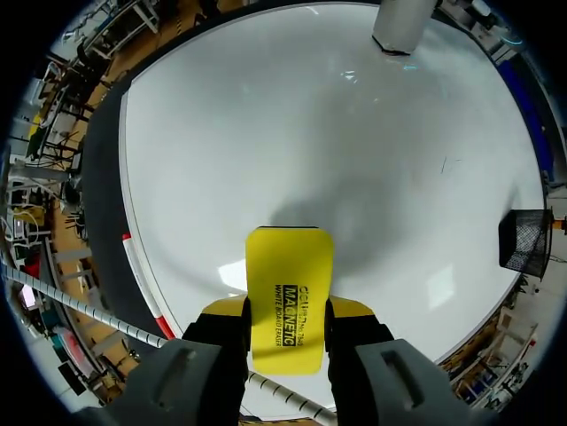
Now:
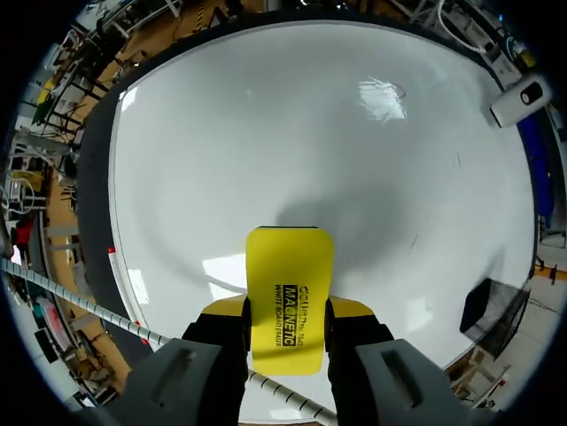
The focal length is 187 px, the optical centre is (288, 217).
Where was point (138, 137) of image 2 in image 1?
[152, 113]
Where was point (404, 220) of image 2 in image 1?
[430, 148]
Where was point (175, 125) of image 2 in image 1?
[194, 93]
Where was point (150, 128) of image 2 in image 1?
[164, 102]
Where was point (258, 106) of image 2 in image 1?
[276, 65]
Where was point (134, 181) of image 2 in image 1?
[150, 154]
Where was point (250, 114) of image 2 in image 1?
[271, 72]
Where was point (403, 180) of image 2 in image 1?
[419, 115]
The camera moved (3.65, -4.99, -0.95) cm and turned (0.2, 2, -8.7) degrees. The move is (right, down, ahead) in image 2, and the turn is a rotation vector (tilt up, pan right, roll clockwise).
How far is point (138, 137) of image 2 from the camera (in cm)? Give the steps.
In image 1: (152, 113)
Lens distortion: too large to triangulate
Depth ≈ 16.2 cm
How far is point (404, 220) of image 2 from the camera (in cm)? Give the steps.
In image 1: (430, 148)
Lens distortion: too large to triangulate
Depth ≈ 15.4 cm
